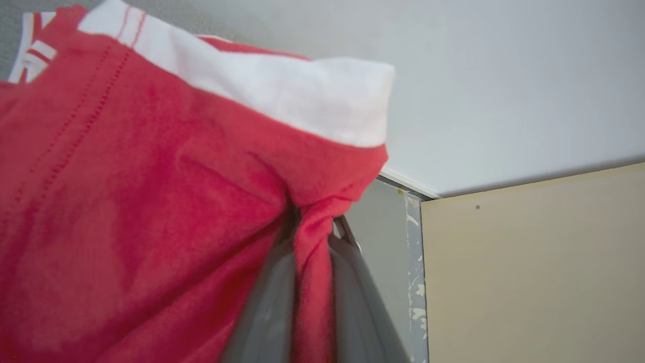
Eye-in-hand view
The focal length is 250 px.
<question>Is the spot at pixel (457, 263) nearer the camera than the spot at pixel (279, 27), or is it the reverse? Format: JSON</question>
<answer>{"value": "spot at pixel (279, 27)"}</answer>
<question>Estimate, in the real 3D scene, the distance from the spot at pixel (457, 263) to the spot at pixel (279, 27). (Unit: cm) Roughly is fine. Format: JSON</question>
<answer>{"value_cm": 60}</answer>
